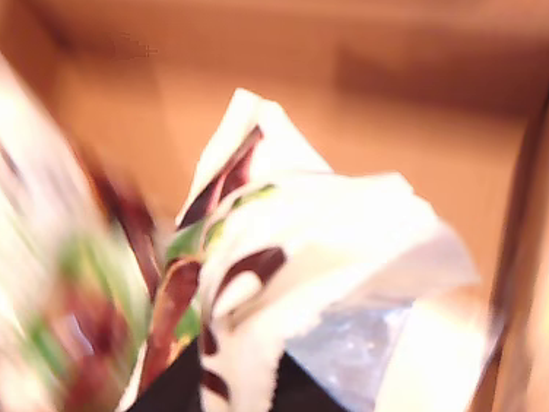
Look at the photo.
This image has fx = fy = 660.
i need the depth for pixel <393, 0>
0.285 m

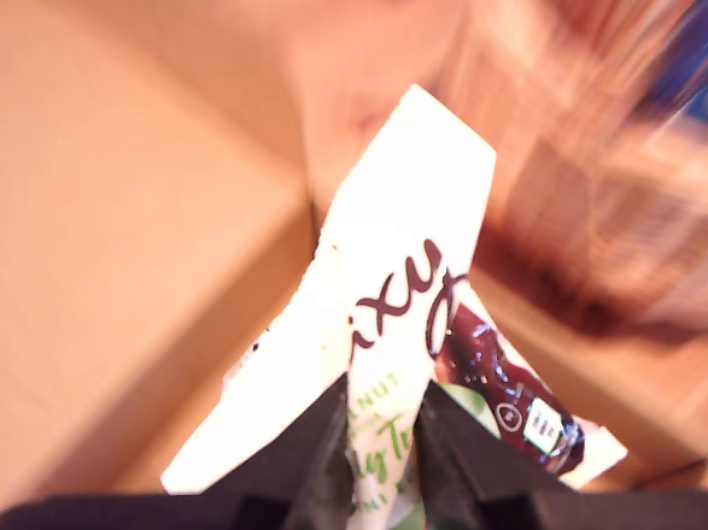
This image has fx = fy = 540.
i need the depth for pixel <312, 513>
0.086 m

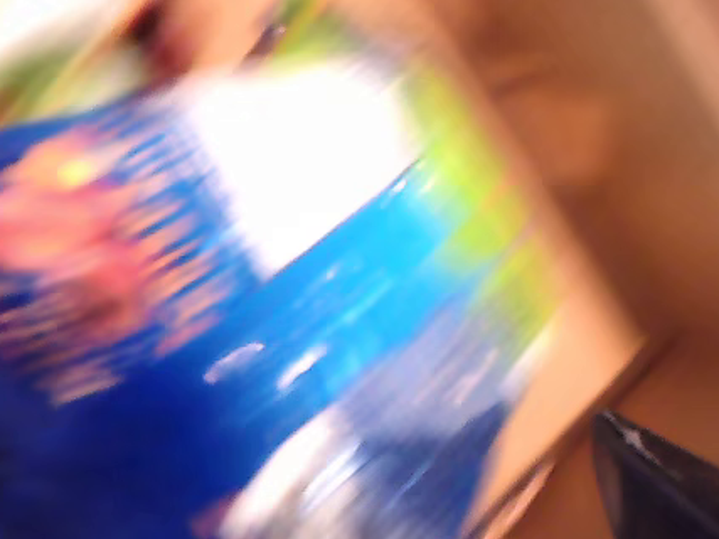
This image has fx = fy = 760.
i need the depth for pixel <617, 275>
0.218 m

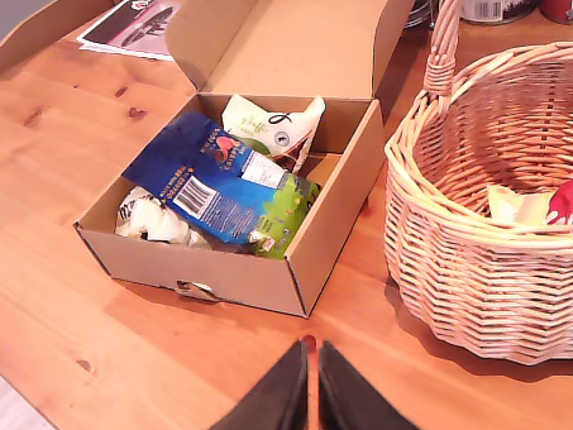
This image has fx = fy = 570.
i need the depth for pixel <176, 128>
0.497 m

